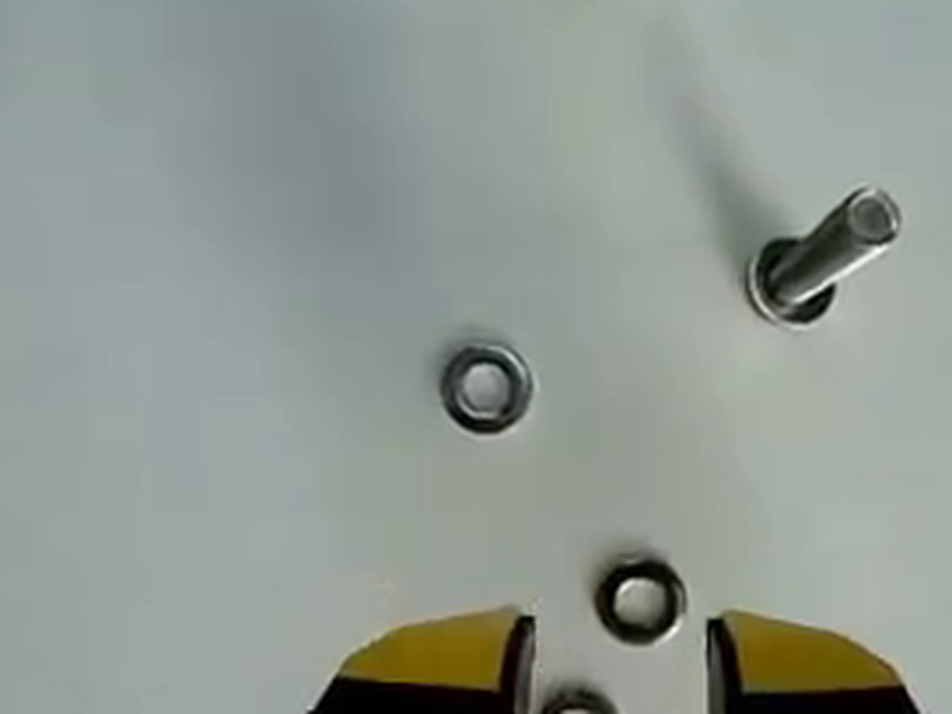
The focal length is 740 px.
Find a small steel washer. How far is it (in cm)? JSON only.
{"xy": [484, 358], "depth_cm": 16.1}
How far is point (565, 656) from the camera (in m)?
0.150
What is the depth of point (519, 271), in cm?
16.4
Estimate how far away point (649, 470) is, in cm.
15.6
